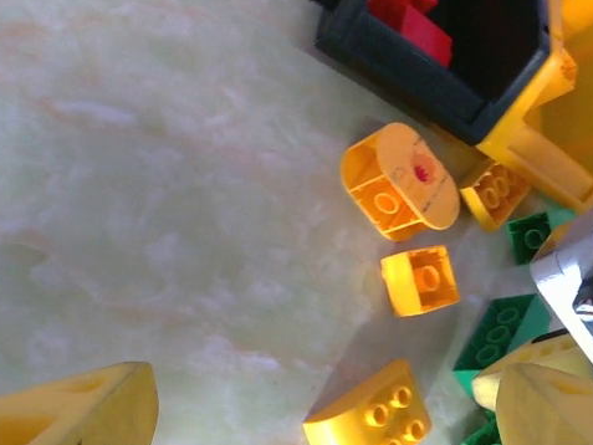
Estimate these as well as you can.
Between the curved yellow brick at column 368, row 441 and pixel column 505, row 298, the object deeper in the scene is pixel column 505, row 298.
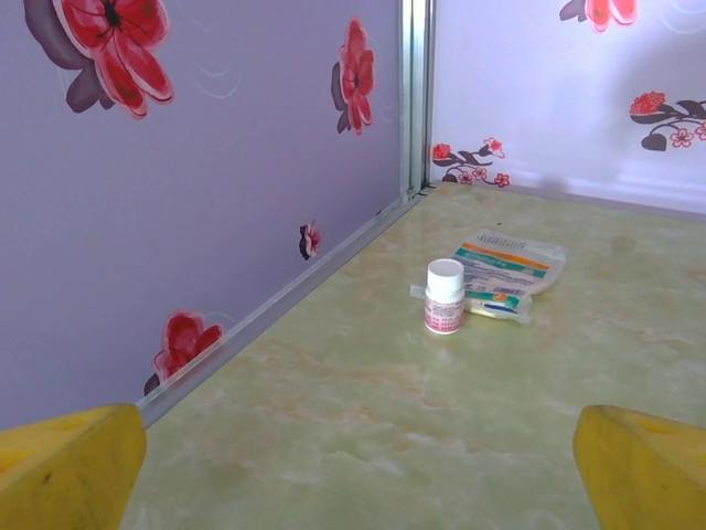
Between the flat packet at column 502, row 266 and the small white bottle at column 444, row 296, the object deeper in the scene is the flat packet.
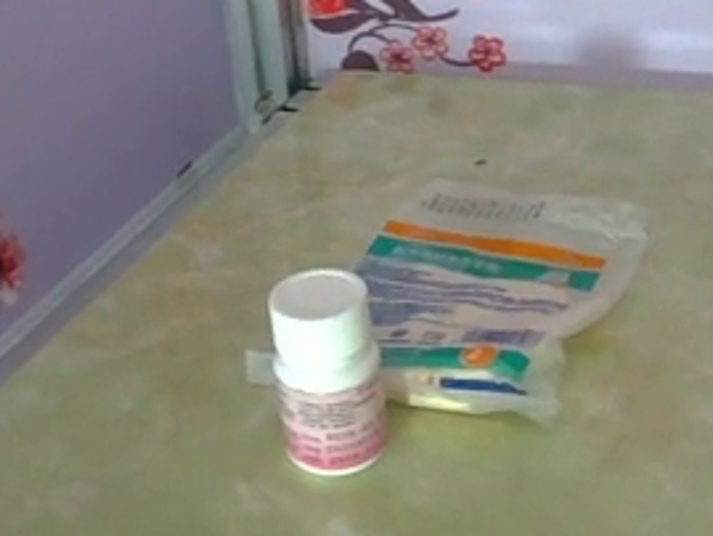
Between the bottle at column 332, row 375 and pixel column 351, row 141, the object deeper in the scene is pixel column 351, row 141.
